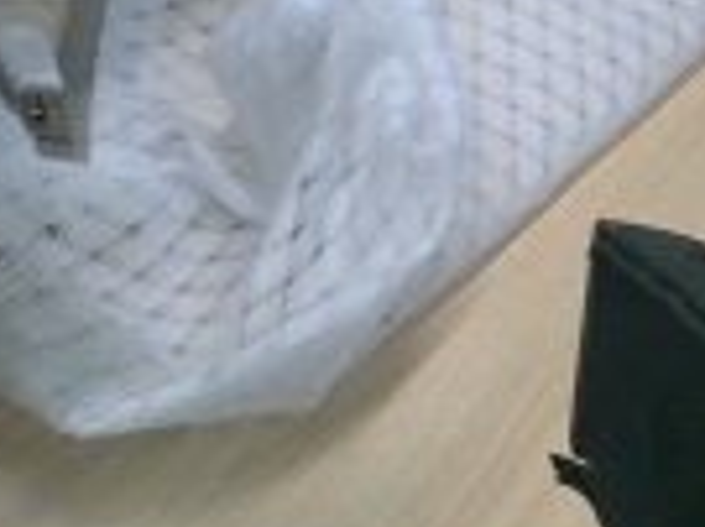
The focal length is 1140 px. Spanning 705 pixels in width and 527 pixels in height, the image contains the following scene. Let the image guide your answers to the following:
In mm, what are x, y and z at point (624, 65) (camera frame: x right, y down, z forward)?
(46, -35, 206)

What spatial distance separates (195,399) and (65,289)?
23 mm

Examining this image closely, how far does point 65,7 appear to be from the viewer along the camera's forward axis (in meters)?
0.19

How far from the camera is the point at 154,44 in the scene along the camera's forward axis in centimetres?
18.5

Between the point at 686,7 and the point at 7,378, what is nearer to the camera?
the point at 7,378

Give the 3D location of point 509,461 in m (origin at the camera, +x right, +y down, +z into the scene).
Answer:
(0.022, 0.029, 0.171)

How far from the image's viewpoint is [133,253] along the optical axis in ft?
0.54

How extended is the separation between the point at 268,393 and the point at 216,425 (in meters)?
0.01

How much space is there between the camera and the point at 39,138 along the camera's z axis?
0.17 m

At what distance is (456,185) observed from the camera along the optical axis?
6.47 inches

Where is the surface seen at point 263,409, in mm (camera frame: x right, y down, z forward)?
(-13, 20, 158)

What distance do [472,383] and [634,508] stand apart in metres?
0.08

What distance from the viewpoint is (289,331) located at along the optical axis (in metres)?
0.16

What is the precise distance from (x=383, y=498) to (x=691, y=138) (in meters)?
0.09

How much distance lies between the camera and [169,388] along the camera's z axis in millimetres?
149

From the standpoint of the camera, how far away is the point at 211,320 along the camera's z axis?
16.1 cm

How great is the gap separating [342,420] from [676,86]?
90mm

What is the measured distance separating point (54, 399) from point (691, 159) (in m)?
0.12

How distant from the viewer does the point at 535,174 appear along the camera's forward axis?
0.19 m
